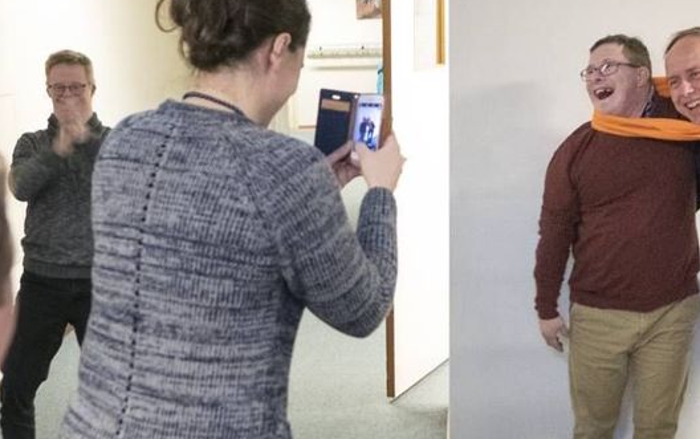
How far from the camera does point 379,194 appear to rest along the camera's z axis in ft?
5.65

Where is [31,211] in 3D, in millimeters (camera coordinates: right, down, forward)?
(-1001, -25, 3384)

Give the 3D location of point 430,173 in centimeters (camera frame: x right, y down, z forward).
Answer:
(36, -21, 494)

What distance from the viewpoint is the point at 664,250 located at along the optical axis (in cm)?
290

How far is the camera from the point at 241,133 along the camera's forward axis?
1486 millimetres

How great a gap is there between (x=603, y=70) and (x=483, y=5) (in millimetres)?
447

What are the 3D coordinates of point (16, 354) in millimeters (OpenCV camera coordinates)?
(-1066, 432, 3423)

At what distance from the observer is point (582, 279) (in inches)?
119

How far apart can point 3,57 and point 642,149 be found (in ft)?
11.3

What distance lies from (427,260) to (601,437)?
1.93m

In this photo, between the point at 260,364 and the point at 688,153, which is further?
the point at 688,153

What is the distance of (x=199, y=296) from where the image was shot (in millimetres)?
1440

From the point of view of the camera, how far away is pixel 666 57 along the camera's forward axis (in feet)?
9.21

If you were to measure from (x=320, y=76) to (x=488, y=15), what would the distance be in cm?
1214

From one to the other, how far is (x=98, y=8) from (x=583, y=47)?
4232mm

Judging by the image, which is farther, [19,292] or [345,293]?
[19,292]

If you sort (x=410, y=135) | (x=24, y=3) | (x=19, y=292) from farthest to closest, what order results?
(x=24, y=3)
(x=410, y=135)
(x=19, y=292)

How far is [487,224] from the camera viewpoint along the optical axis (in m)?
3.27

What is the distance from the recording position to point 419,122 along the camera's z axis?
474cm

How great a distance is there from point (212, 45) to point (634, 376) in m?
1.94

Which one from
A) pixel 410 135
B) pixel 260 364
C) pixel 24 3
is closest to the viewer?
pixel 260 364

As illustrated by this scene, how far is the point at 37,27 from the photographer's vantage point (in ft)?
18.6

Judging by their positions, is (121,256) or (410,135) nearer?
(121,256)
